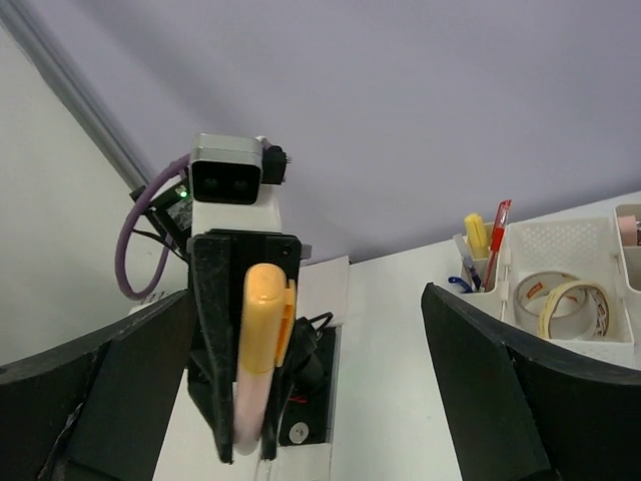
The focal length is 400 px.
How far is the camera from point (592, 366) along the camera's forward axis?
74 millimetres

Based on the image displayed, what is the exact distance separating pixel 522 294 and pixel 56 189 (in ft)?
2.906

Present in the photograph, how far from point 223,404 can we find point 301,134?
55.1 cm

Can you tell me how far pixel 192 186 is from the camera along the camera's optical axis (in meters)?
0.244

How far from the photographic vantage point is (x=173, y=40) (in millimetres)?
603

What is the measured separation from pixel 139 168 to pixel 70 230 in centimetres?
27.6

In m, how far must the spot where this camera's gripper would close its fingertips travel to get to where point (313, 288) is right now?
0.644

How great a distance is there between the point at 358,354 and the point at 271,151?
451mm

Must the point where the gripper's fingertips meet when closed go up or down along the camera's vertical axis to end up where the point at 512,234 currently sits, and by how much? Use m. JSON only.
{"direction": "up", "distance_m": 0.032}

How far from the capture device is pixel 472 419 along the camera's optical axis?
0.101 meters

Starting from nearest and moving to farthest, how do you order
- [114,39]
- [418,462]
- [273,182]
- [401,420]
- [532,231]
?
[273,182] → [418,462] → [401,420] → [532,231] → [114,39]

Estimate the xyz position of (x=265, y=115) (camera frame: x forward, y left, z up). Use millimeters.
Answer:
(662, 95, 214)

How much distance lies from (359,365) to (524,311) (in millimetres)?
249

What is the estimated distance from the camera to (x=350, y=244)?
810mm

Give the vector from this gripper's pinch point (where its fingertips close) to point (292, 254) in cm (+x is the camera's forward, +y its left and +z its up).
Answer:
(10.2, 1.4, 1.3)

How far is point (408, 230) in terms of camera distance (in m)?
0.776

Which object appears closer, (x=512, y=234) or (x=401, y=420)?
(x=401, y=420)

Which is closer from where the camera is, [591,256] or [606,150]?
[591,256]

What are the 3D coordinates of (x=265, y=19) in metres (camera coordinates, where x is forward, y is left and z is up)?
(0.572, 0.083, 0.326)

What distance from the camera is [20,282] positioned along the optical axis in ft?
3.227

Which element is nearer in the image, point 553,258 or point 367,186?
point 553,258

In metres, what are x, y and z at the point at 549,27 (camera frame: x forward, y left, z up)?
(0.543, -0.315, 0.300)

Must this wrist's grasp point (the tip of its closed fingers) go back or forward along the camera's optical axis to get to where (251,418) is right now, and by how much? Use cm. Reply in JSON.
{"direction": "forward", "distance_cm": 3.4}

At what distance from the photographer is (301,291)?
0.800 metres

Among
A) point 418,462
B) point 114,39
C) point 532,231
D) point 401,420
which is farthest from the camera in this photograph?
point 114,39

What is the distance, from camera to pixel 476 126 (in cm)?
63.8

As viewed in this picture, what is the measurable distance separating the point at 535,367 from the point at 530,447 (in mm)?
15
